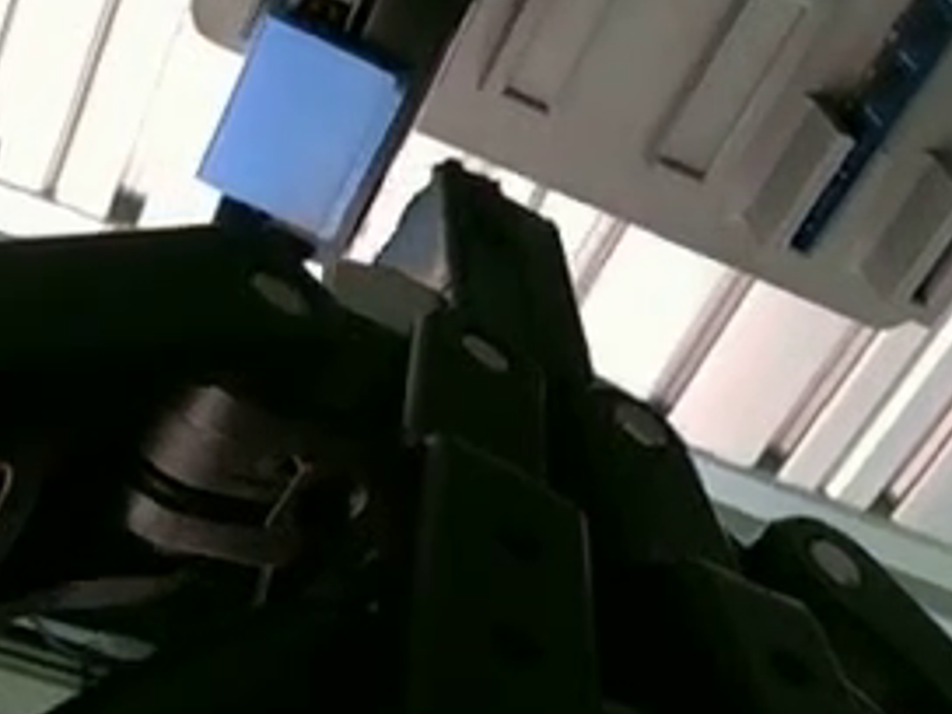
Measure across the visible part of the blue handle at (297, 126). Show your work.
Actual span ≈ 2.1 cm
Edge pixels: (231, 95), (373, 163)
Span in the image = √((373 - 231)² + (163 - 95)²) = 157 px
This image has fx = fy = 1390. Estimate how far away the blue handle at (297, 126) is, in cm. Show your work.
Distance = focal length × actual span / span in the image = 1390 × 2.1 / 157 = 18.6 cm
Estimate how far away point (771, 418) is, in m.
0.396
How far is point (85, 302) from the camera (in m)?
0.102
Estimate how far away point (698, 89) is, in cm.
33.3
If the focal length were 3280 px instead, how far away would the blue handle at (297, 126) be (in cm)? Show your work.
Distance = focal length × actual span / span in the image = 3280 × 2.1 / 157 = 43.9 cm
